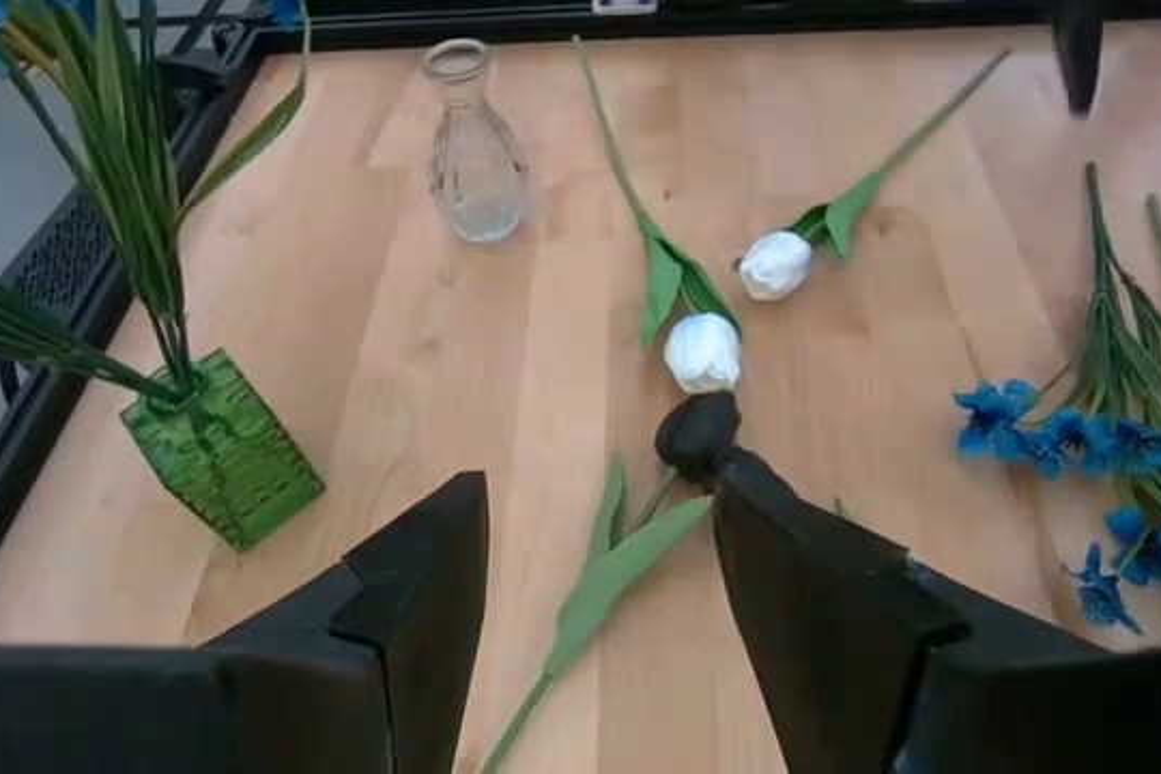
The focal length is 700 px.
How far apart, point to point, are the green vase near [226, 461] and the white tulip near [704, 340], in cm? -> ~22.7 centimetres
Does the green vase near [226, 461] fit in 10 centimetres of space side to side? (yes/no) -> yes
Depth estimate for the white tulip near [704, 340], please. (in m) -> ~0.346 metres
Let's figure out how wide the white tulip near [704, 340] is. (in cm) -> ~3.6 centimetres
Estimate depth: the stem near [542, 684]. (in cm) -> ~28.6 centimetres
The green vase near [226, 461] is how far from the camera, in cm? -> ~29.4 centimetres
